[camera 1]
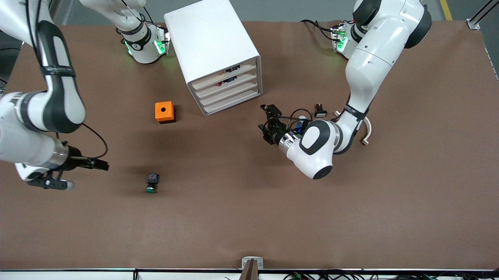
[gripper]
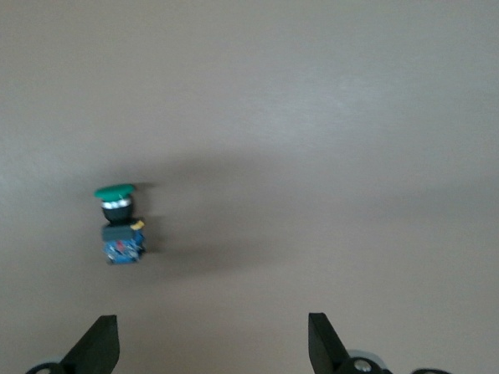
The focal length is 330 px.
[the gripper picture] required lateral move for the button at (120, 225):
Left.
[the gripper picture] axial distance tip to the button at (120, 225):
17.4 cm.
